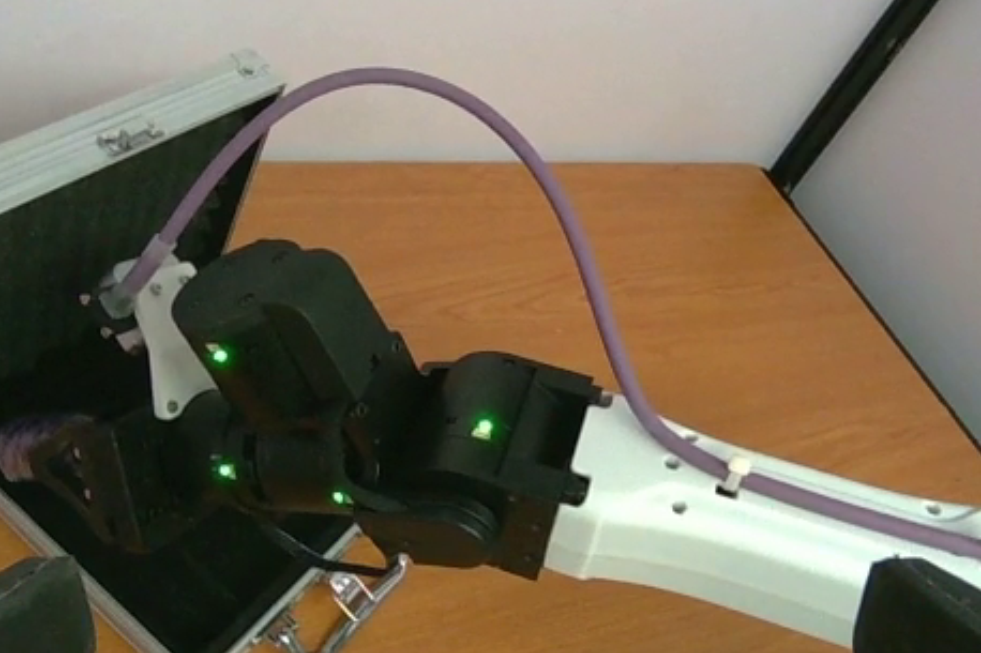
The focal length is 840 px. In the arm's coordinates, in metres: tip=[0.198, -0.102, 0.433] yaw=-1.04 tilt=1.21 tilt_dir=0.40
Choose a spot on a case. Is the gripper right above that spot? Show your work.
Case: at (11, 228)
Spot straight below the gripper: below the image
Offset right in the image: about -0.154 m
Offset up in the image: about 0.250 m
Image right, in the arm's axes = (cos(yaw), sin(yaw)) = (cos(-1.04), sin(-1.04)) = (0.506, -0.862)
Image up, in the arm's axes = (-sin(yaw), cos(yaw)) = (0.862, 0.506)
Move = offset right * image right + offset up * image up = -0.154 * (0.506, -0.862) + 0.250 * (0.862, 0.506) = (0.138, 0.259) m
Target = tip + move = (0.198, -0.102) + (0.138, 0.259) = (0.336, 0.157) m
Length of the move = sqrt(0.138^2 + 0.259^2) = 0.293 m
Lined up (within 0.02 m)? 0.293 >= 0.02, so no
